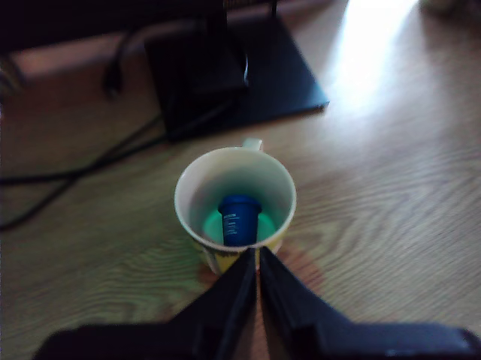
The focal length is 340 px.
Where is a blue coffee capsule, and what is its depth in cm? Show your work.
Pixel: (239, 210)
Edge pixels: (222, 220), (257, 220)
Size in the image = 257 - 222 = 35 px
True size ≈ 2.7 cm
Distance from the camera = focal length × true size / size in the image = 340 × 2.7 / 35 = 26.2 cm
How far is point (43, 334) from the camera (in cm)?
25.7
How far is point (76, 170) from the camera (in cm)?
33.8
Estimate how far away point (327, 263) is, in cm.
28.1
